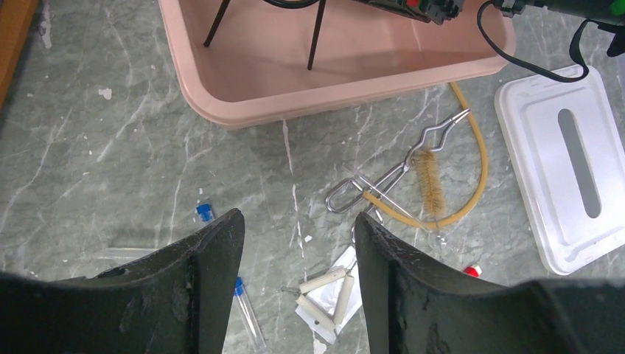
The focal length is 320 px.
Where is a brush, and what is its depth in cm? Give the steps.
Location: (426, 164)
Edges: (422, 150), (439, 219)
Apparent size = sqrt((439 - 422)^2 + (219 - 150)^2) = 71 px
Real size: about 9.2 cm
Distance from the camera = focal length * real size / apparent size = 320 * 9.2 / 71 = 41.5 cm
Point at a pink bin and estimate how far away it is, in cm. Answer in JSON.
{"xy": [387, 55], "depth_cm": 41.2}
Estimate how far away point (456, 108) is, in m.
0.438
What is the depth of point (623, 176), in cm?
49.6
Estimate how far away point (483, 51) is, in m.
0.290
